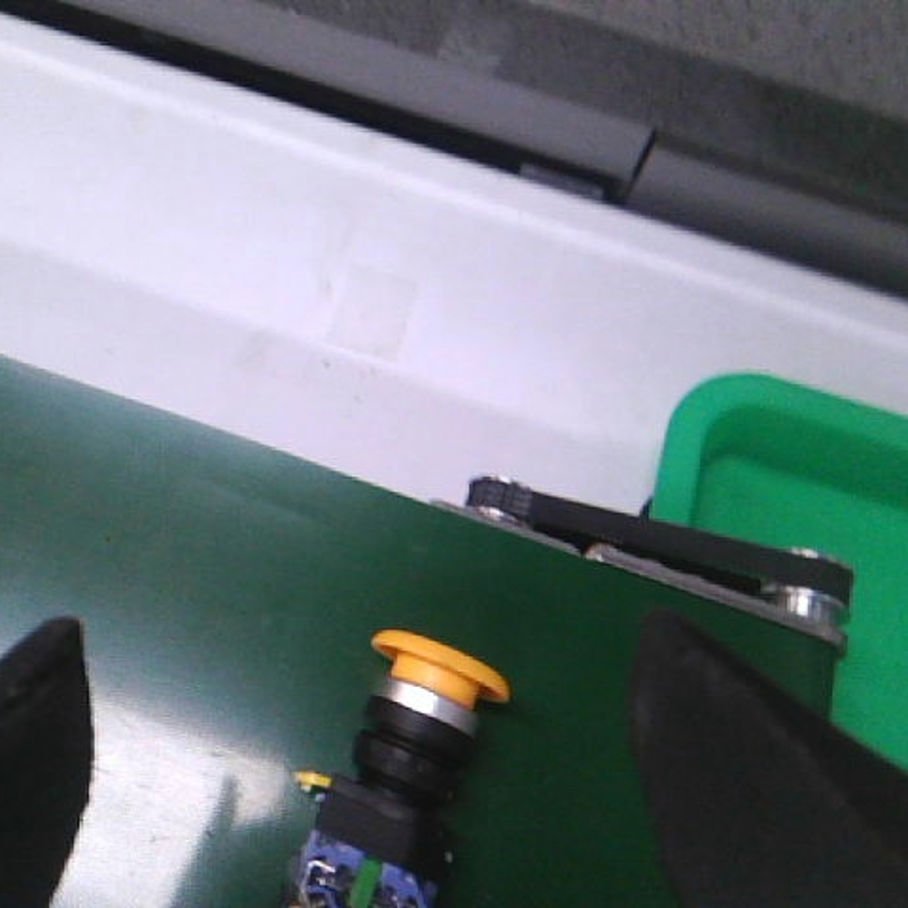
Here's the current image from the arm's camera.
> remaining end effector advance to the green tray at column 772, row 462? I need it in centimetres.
~24.3 centimetres
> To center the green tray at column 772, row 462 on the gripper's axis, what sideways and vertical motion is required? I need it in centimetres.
15.7 centimetres to the right, 6.9 centimetres down
